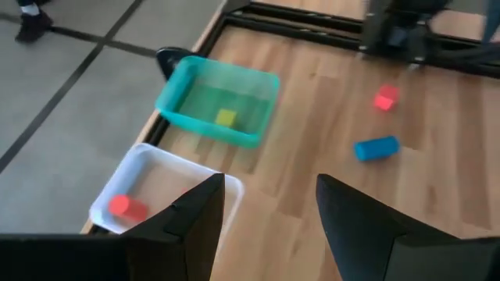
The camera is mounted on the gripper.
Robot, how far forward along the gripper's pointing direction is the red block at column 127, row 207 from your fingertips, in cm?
Estimated 19.8 cm.

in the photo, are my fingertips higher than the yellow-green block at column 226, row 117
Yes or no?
No.

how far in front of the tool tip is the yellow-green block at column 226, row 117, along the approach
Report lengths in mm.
Looks like 327 mm.

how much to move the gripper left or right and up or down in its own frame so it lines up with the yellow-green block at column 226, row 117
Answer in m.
You'd move 0.054 m to the left and 0.052 m down.

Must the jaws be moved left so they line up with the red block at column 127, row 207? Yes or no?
yes

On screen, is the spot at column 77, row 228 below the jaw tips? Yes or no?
Yes.

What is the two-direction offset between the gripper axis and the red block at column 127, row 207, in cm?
In the end effector's frame, pointing the fingers straight at the red block at column 127, row 207 calls for a shift of 18.2 cm to the left and 14.6 cm down.

